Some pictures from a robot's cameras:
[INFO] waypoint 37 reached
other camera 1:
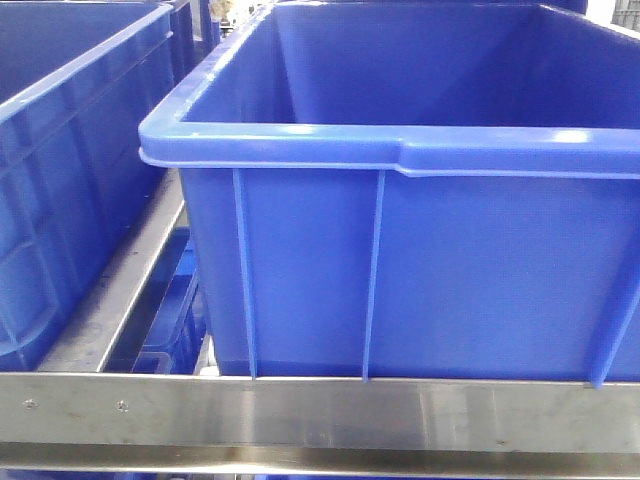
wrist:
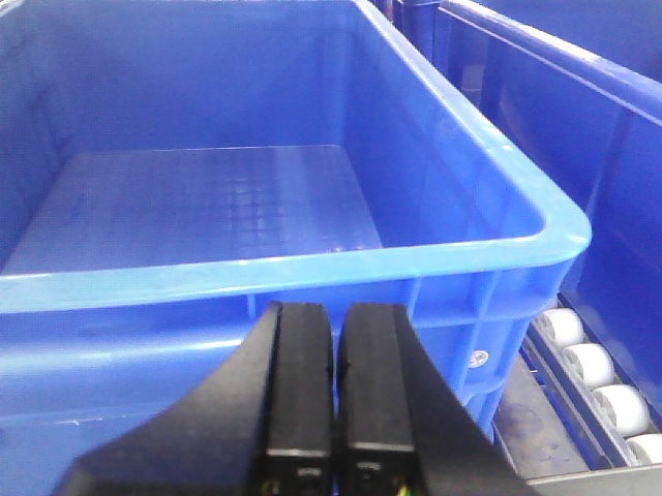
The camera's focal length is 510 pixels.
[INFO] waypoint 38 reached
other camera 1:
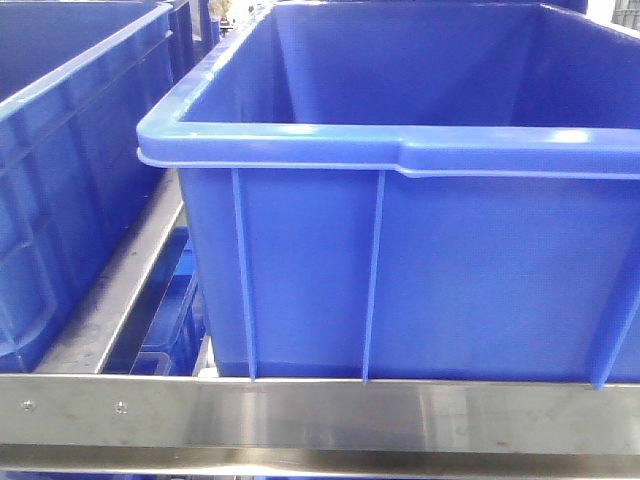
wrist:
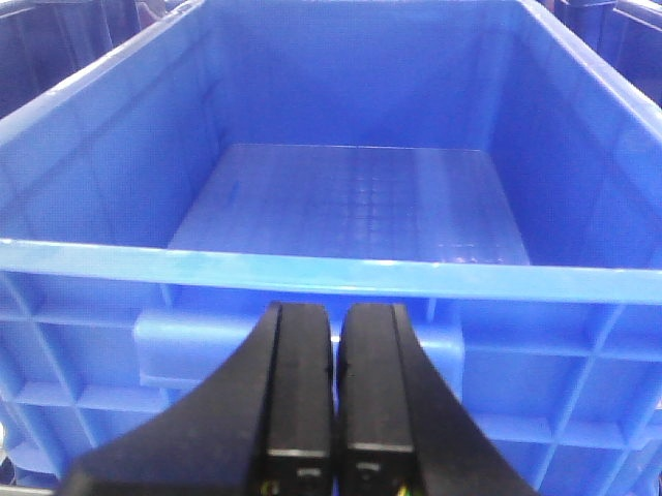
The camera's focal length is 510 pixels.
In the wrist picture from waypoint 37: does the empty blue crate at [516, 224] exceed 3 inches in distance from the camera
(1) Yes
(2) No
1
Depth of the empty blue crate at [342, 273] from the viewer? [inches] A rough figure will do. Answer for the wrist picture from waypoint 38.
6 inches
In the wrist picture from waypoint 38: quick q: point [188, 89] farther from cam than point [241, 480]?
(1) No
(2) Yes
2
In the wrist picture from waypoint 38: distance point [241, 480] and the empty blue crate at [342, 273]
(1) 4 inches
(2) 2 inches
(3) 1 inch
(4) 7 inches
1
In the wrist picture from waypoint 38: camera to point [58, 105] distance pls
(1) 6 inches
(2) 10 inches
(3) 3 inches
2
